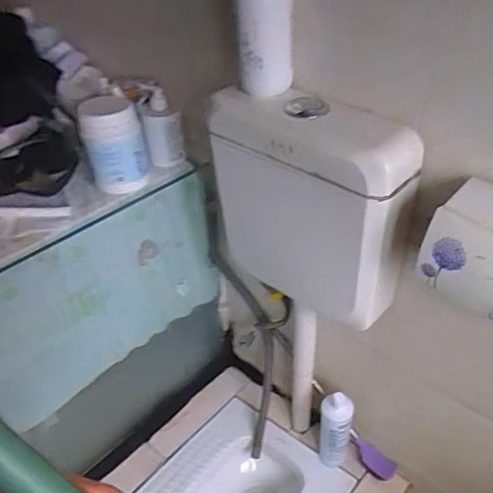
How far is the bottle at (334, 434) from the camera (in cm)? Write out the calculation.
Edge pixels: (337, 391), (335, 467)
Actual span: about 18.8 cm
Span in the image = sqrt((337 - 335)^2 + (467 - 391)^2) = 76 px
Focal length: about 500 px
Depth = focal length * actual span / span in the image = 500 * 18.8 / 76 = 123.7 cm
